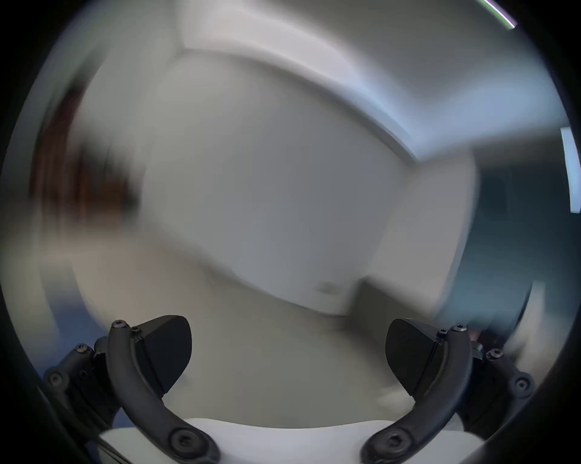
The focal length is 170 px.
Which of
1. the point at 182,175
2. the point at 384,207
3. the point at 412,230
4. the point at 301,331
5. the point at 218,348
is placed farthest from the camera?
the point at 384,207

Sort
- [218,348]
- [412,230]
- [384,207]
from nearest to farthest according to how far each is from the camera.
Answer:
[218,348], [412,230], [384,207]

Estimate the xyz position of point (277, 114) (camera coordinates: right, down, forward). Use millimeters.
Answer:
(-126, -1093, 1343)

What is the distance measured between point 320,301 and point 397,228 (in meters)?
0.961

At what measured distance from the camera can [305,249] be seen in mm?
1459

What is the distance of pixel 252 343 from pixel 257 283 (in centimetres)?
75.6

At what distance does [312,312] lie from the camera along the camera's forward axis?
1315mm

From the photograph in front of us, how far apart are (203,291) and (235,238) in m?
0.565

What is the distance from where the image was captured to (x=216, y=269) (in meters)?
1.318

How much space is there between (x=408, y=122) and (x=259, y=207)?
1.952 m

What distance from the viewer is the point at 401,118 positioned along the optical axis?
1431mm

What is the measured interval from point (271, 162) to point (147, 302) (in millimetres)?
1320

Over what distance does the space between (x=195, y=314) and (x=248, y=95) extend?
1825 millimetres

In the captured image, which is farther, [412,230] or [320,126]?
[320,126]

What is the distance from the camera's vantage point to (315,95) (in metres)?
1.370

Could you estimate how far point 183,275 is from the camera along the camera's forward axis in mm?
966

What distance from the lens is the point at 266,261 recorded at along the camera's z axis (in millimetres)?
1426

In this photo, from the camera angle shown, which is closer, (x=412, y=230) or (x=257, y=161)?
(x=412, y=230)

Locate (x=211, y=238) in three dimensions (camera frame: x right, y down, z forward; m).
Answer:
(-0.670, 0.051, 1.364)

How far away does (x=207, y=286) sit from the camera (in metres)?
1.006

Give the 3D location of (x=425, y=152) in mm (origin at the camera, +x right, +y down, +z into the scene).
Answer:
(1348, -805, 1252)

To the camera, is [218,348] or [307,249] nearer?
[218,348]

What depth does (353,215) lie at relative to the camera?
149.4 cm
